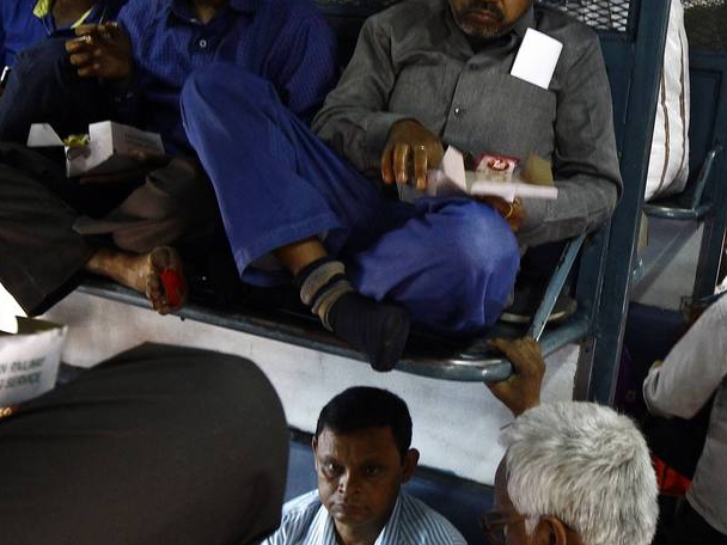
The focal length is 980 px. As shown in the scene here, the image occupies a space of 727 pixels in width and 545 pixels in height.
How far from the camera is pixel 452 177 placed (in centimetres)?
232

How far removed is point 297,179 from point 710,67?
3.87 m

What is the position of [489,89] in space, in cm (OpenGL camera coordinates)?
(34, 50, -261)

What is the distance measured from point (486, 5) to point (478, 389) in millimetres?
1370

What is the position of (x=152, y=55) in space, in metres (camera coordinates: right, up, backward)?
(-0.62, 0.65, -2.98)

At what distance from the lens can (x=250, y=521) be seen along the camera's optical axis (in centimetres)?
116

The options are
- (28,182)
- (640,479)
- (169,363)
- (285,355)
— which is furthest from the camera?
(285,355)

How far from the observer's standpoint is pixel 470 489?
3.50 metres

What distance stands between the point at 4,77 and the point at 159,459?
2870mm

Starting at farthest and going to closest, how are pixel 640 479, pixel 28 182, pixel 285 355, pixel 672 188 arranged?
pixel 672 188 > pixel 285 355 > pixel 28 182 > pixel 640 479

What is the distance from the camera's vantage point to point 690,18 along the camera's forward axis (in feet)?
17.4

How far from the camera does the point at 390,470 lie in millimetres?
2970

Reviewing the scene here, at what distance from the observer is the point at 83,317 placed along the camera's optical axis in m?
4.35

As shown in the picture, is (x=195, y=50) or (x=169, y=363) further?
(x=195, y=50)

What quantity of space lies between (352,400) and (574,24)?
1.29m

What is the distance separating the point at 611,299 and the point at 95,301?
233 cm

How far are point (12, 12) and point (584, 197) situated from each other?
228 cm

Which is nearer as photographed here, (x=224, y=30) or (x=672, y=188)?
(x=224, y=30)

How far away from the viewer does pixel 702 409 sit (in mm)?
3667

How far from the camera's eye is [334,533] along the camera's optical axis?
299 cm

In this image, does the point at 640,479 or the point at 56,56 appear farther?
the point at 56,56

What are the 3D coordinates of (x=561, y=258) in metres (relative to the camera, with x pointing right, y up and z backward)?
(0.55, 0.04, -2.65)

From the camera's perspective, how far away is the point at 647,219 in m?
5.32
